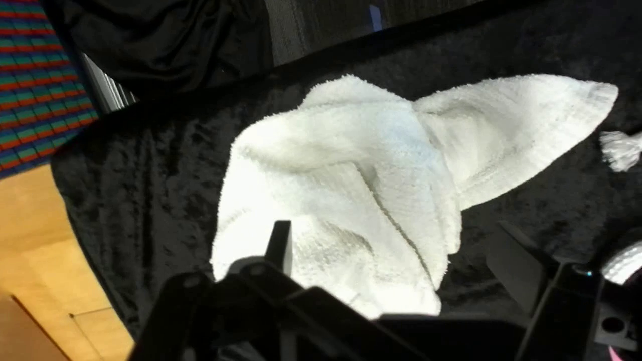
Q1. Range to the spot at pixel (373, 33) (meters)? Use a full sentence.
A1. The z-distance from the camera to the spot at pixel (373, 33) is 0.252 m.

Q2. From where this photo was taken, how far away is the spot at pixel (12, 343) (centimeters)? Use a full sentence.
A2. The z-distance from the camera to the spot at pixel (12, 343) is 34.3 cm.

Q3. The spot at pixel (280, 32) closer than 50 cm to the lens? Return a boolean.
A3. false

